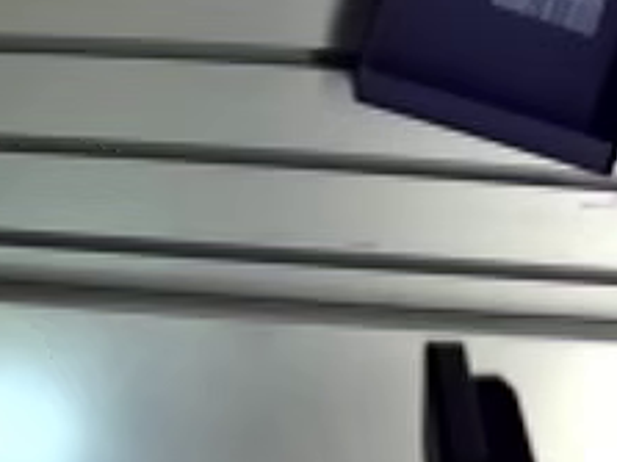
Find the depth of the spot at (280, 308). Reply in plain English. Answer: The distance between the lens and the spot at (280, 308) is 533 mm.
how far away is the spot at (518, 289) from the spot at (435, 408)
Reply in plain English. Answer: The straight-line distance between the spot at (435, 408) and the spot at (518, 289) is 393 mm.
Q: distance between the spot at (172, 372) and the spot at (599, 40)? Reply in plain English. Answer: As the crow flies, the spot at (172, 372) to the spot at (599, 40) is 268 mm.
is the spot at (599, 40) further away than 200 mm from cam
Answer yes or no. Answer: yes
